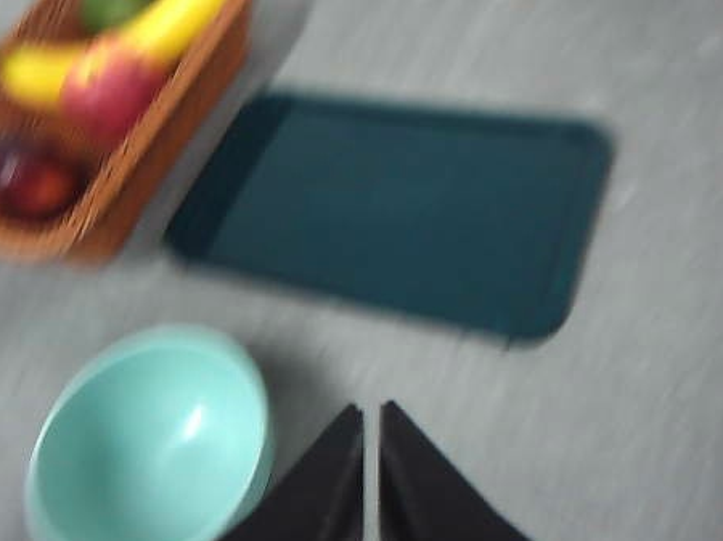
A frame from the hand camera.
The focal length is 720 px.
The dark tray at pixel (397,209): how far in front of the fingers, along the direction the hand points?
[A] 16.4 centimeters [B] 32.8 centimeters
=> [B]
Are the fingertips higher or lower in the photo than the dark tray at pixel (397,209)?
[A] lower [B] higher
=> [A]
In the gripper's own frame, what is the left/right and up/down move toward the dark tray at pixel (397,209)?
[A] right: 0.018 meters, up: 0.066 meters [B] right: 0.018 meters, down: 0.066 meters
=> [B]
